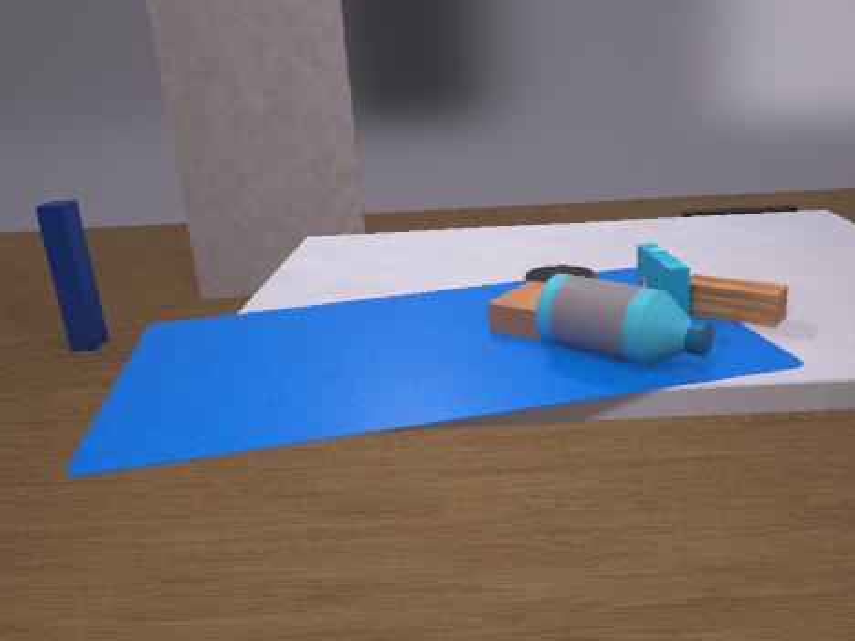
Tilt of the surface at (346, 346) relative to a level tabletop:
0 degrees
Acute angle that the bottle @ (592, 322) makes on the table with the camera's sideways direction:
43 degrees
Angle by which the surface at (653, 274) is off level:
90 degrees
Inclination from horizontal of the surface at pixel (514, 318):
89 degrees
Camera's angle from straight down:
70 degrees
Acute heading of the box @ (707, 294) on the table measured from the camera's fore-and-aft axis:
49 degrees
